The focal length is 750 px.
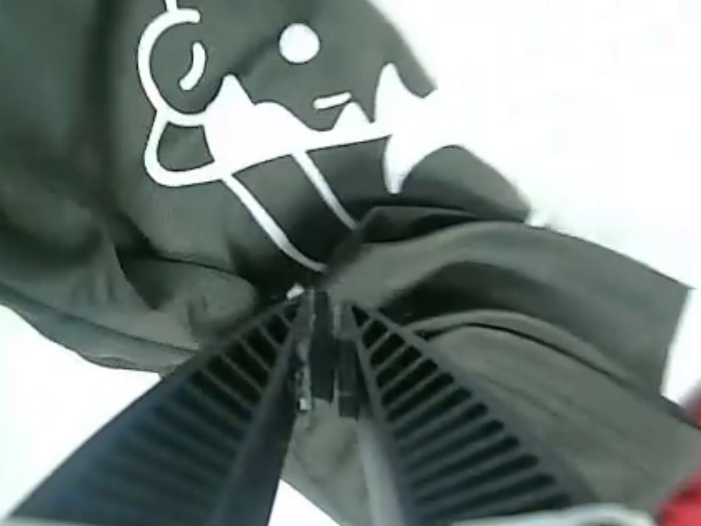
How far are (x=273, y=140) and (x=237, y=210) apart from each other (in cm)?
2.3

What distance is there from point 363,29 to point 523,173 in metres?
0.065

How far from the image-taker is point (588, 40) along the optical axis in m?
0.217

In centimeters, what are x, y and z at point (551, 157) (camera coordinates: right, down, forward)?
(6.1, -3.2, 22.7)

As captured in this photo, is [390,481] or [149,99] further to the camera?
[149,99]

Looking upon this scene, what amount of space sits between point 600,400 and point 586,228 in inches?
2.03

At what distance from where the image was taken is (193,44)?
0.677 ft

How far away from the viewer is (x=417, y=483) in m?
0.092

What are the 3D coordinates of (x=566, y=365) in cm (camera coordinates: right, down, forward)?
(6.1, 2.9, 21.7)

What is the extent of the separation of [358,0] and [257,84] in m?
0.037

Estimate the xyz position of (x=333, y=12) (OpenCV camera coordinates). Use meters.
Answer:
(-0.005, -0.070, 0.207)

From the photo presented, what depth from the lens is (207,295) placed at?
0.719 feet

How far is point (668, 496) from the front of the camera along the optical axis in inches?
9.50

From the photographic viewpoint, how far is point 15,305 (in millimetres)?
219

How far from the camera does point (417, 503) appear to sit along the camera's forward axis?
90mm

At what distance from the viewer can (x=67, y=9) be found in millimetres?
202

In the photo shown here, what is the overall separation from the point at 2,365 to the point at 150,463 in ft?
0.526

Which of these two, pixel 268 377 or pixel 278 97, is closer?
pixel 268 377

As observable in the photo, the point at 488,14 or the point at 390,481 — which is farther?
the point at 488,14

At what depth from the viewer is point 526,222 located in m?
0.232

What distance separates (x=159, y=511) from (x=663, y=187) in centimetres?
19.5
